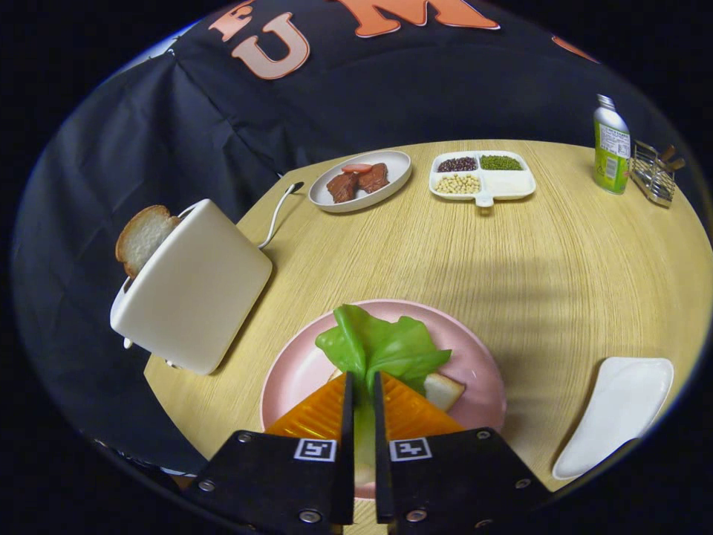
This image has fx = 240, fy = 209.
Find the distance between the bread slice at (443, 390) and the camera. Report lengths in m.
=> 0.135 metres
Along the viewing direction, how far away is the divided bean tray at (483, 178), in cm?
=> 29.8 centimetres
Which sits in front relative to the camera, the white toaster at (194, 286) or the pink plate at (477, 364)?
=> the pink plate
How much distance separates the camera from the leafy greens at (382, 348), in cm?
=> 15.3 centimetres
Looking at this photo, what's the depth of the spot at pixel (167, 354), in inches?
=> 8.1 inches
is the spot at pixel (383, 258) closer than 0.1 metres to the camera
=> nope
